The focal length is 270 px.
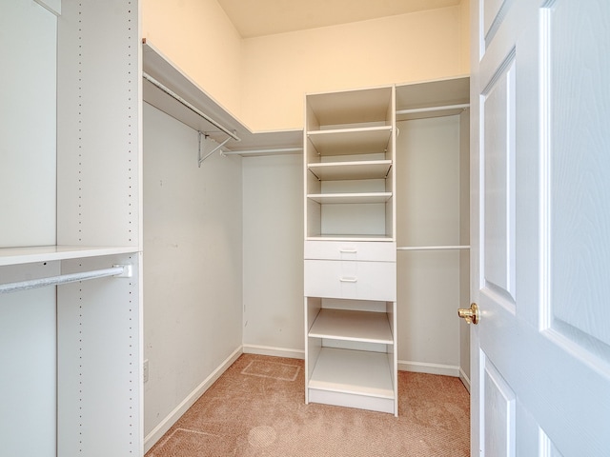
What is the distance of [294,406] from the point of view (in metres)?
1.78

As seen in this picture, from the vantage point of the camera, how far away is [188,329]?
1.79m

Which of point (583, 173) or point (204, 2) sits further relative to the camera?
point (204, 2)

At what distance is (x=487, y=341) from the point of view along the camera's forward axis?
0.72 meters

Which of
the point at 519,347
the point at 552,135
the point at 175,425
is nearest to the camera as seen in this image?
the point at 552,135

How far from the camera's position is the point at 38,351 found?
0.91m

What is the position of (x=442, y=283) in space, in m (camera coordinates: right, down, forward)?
(1.09, 0.43, 2.17)

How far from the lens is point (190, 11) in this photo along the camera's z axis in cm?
175

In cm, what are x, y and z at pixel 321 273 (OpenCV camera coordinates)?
(11, 29, 175)

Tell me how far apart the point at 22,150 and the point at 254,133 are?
124 centimetres

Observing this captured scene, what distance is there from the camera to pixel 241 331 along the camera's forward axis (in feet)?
8.30

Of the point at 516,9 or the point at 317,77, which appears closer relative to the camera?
the point at 516,9

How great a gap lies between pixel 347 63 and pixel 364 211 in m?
1.23

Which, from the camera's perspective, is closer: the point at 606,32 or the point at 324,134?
the point at 606,32

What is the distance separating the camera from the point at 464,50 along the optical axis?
198 centimetres

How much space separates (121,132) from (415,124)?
2.03 metres

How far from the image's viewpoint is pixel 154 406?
58.9 inches

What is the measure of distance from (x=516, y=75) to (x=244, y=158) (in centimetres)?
222

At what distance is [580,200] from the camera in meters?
0.39

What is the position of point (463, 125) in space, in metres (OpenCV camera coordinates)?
(1.16, -0.76, 2.00)

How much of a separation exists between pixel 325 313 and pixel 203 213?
1236 mm

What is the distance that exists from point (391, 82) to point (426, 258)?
1438 mm

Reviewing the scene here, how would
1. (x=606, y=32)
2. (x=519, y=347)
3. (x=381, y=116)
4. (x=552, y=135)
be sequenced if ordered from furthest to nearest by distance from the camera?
(x=381, y=116) > (x=519, y=347) > (x=552, y=135) > (x=606, y=32)
